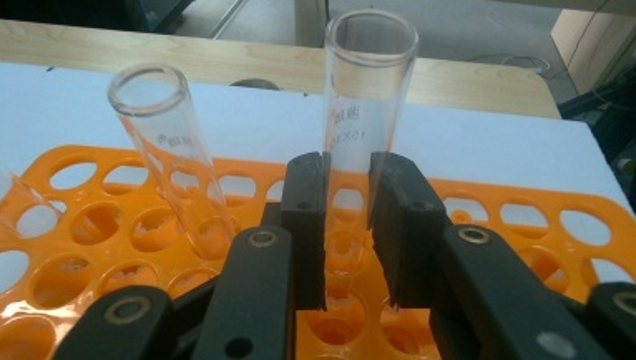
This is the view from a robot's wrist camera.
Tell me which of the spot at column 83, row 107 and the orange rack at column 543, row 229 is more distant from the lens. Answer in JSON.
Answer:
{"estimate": "spot at column 83, row 107"}
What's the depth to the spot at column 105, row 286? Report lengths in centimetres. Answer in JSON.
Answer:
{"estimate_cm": 11.7}
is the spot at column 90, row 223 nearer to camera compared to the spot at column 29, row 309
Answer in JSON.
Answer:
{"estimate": false}
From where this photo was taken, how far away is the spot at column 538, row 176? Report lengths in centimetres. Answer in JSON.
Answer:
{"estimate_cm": 21.2}
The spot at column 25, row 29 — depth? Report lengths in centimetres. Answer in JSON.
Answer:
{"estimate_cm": 36.8}
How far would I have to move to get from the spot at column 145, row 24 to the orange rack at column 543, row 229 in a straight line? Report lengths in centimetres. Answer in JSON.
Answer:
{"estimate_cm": 159.7}
